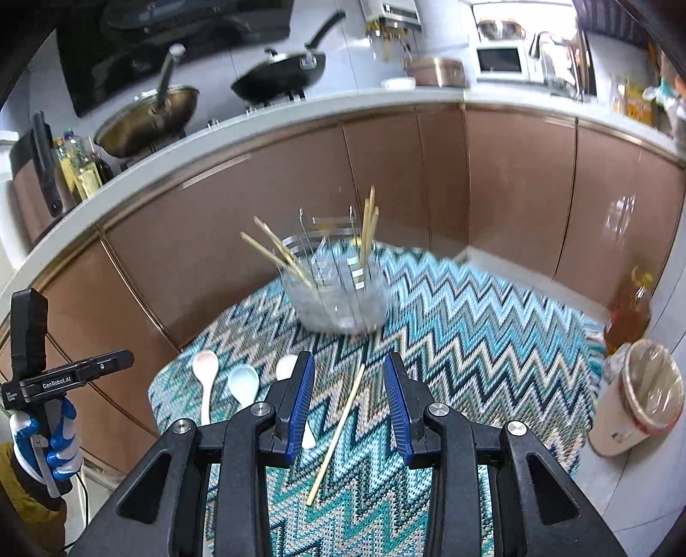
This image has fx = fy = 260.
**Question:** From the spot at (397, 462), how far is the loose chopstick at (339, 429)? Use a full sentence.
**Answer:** The direct distance between the spot at (397, 462) and the loose chopstick at (339, 429) works out to 7.9 cm.

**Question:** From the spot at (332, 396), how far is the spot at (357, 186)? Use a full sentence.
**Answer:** The direct distance between the spot at (332, 396) and the spot at (357, 186) works out to 52.2 cm.

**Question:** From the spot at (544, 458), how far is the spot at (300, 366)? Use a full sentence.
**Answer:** The direct distance between the spot at (544, 458) and the spot at (300, 366) works out to 9.6 cm.

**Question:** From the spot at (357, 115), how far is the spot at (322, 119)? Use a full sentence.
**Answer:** The direct distance between the spot at (357, 115) and the spot at (322, 119) works out to 10.3 cm.

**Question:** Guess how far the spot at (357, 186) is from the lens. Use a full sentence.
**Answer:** The distance between the lens and the spot at (357, 186) is 64.4 cm.

